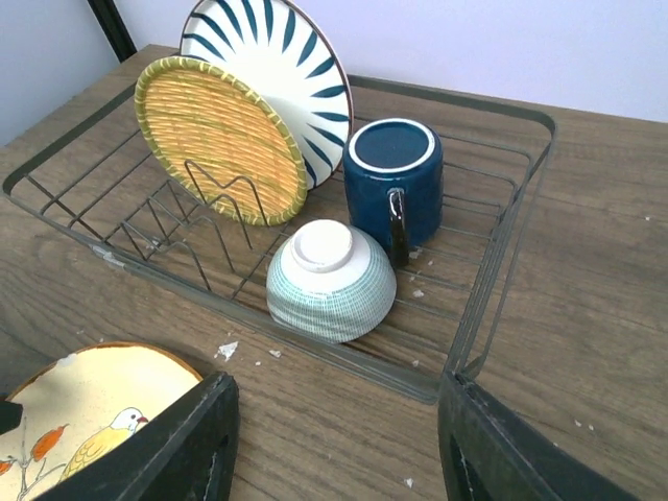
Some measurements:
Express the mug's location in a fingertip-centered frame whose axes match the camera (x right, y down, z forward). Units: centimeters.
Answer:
(4.7, -10.9, 23.1)
